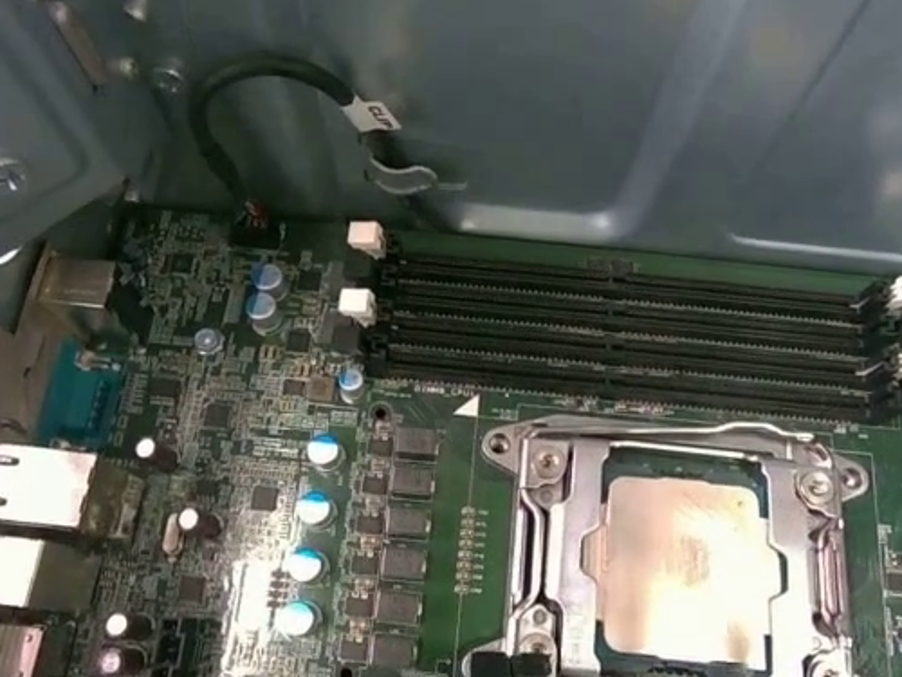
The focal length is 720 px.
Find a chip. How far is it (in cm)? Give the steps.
Location: (397, 609)
Edges: (376, 607), (421, 607)
Size in pixels = 421 - 376 = 45 px
Actual size ≈ 1.1 cm
Distance from the camera = focal length · actual size / size in pixels = 720 · 1.1 / 45 = 17.6 cm
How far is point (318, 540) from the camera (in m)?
0.180
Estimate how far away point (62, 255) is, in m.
0.176
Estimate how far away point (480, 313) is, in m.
0.198
